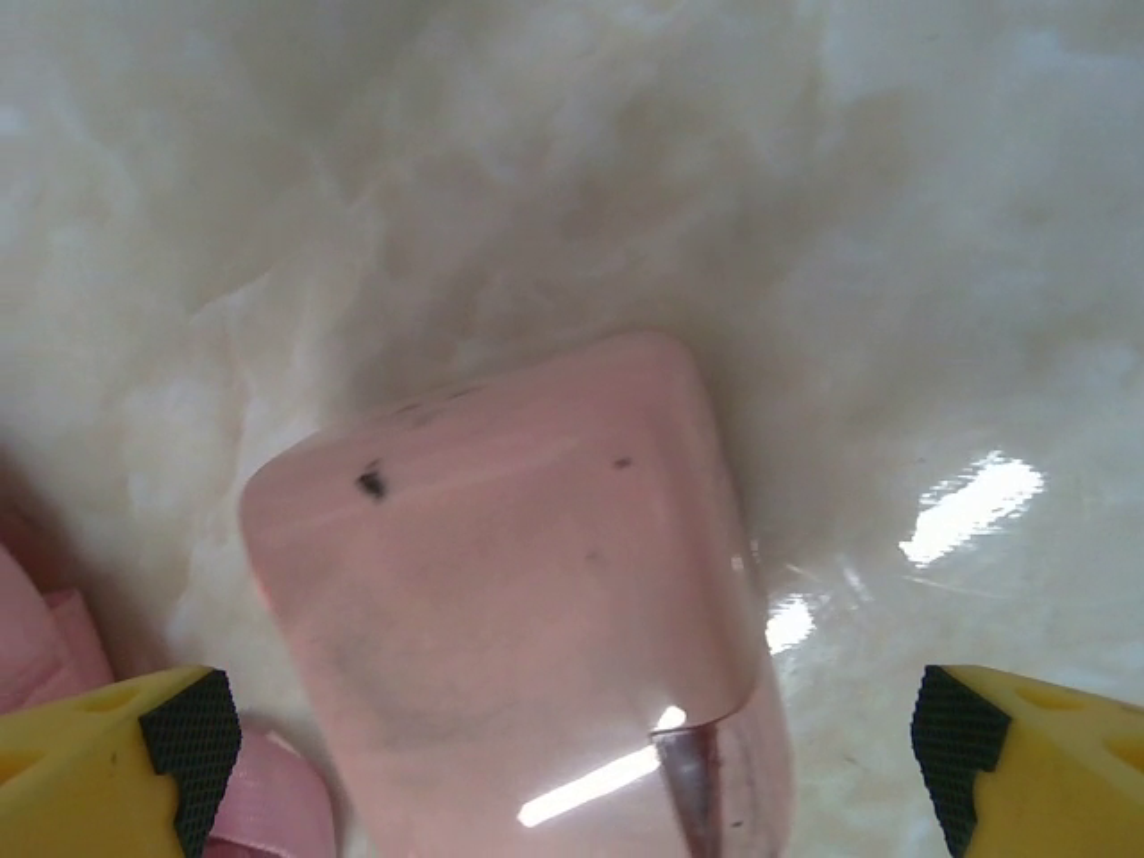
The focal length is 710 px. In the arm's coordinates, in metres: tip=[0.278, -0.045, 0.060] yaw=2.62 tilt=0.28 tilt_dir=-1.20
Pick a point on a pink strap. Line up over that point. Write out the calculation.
Pink strap: pixel (276, 814)
Where the gripper would land: (577, 702)
Offset right in the picture ≈ -0.089 m
Offset up in the picture ≈ -0.081 m
Picture right, in the arm's axes = (cos(yaw), sin(yaw)) = (cos(2.62), sin(2.62)) = (-0.867, 0.498)
Picture up, in the arm's axes = (-sin(yaw), cos(yaw)) = (-0.498, -0.867)
Move = offset right × picture right + offset up × picture up = -0.089 × (-0.867, 0.498) + (-0.081) × (-0.498, -0.867) = (0.118, 0.026) m
Target = tip + move = (0.278, -0.045) + (0.118, 0.026) = (0.396, -0.019) m
Length of the move = √(0.118² + 0.026²) = 0.121 m
Already lined up (within 0.02 m)? 0.121 ≥ 0.02, so no
